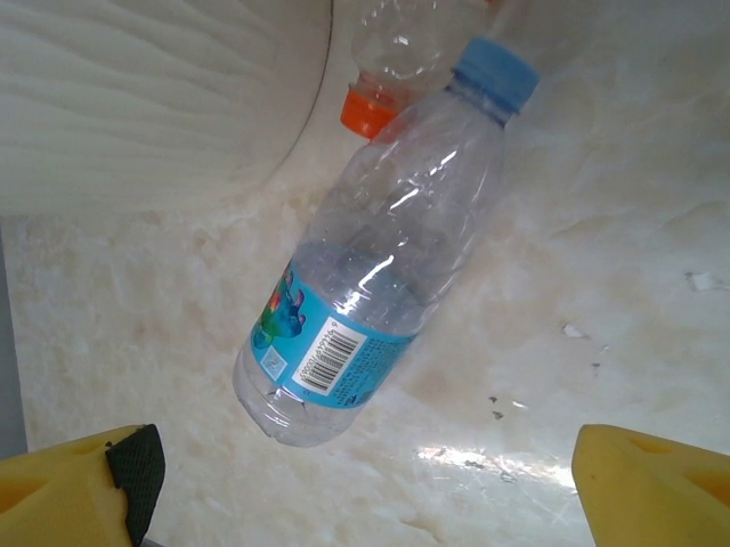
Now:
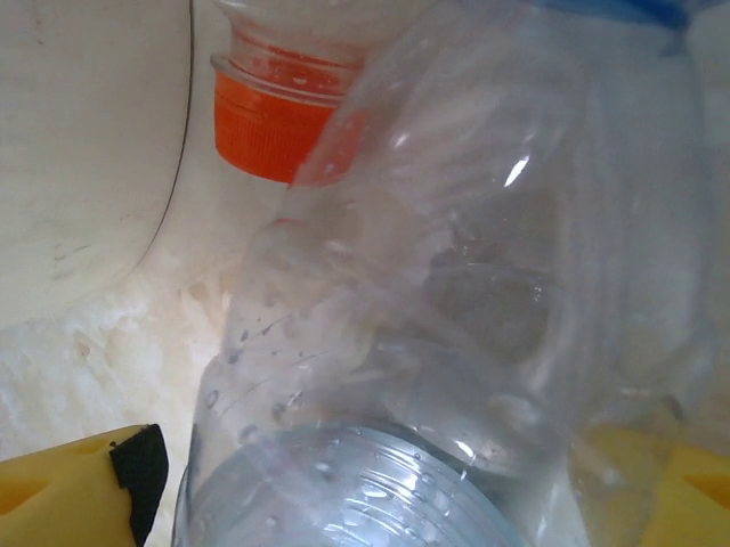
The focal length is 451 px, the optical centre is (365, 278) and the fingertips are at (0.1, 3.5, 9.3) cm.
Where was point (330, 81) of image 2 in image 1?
[393, 102]
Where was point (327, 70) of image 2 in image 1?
[393, 97]
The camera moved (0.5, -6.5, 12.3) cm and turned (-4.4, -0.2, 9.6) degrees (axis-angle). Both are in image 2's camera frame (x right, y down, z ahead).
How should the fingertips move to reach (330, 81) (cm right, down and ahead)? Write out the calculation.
Match in image 1: (393, 102)
Lens distortion: small
Corrected for the turn = (393, 102) rotated by (4.4, 0.2, -9.6) degrees = (362, 58)
Shift in x = 362 − 330 = 32 px
Pixels from centre = 362 − 365 = -3 px
Depth = (focal length × move right − pixels from centre × move ahead) ÷ shift = (451 × 0.5 − (-3) × 12.3) ÷ 32 = (225.5 − (-36.9)) ÷ 32 = 262.4 ÷ 32 = 8.2 cm
Right of the camera = (x − centre x) × depth ÷ focal length = (330 − 365) × 8.2 ÷ 451 = -0.6 cm
Down from the camera = (y − centre y) × depth ÷ focal length = (81 − 278) × 8.2 ÷ 451 = -3.6 cm
Offset = (right, down, depth) − fingertips = (-0.6, -3.6, 8.2) − (0.1, 3.5, 9.3) = (-0.7, -7.1, -1.1) cm
If I closed now, would that point be between the fingertips? no
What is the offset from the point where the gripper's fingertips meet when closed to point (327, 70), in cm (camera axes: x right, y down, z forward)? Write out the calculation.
Match in image 1: (393, 97)
Lens distortion: small
Corrected for the turn = (393, 97) rotated by (4.4, 0.2, -9.6) degrees = (361, 53)
Shift in x = 361 − 327 = 34 px
Pixels from centre = 361 − 365 = -4 px
Depth = (focal length × move right − pixels from centre × move ahead) ÷ shift = (451 × 0.5 − (-4) × 12.3) ÷ 34 = (225.5 − (-49.2)) ÷ 34 = 274.7 ÷ 34 = 8.1 cm
Right of the camera = (x − centre x) × depth ÷ focal length = (327 − 365) × 8.1 ÷ 451 = -0.7 cm
Down from the camera = (y − centre y) × depth ÷ focal length = (70 − 278) × 8.1 ÷ 451 = -3.7 cm
Offset = (right, down, depth) − fingertips = (-0.7, -3.7, 8.1) − (0.1, 3.5, 9.3) = (-0.8, -7.2, -1.2) cm
If I closed now, would that point be between the fingertips? no
